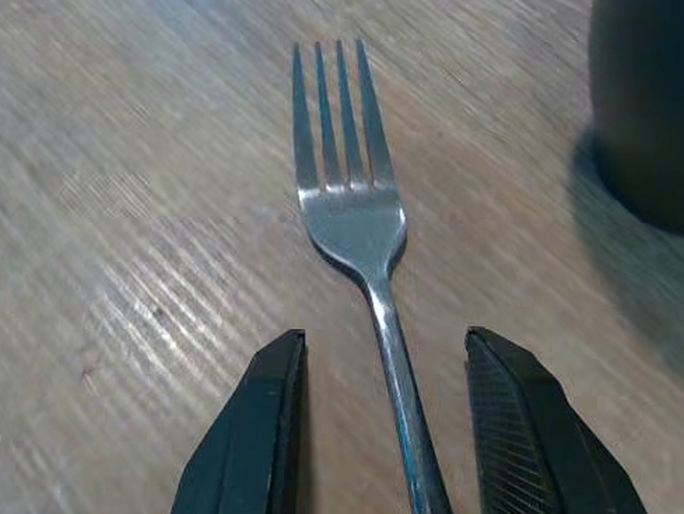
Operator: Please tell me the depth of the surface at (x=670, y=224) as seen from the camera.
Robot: 129 mm
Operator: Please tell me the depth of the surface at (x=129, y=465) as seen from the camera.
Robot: 98 mm
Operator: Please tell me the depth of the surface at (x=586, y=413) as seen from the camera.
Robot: 110 mm
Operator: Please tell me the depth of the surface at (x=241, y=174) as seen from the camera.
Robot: 134 mm
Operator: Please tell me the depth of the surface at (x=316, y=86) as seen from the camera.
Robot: 151 mm
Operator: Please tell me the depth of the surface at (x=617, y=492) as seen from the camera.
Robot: 70 mm
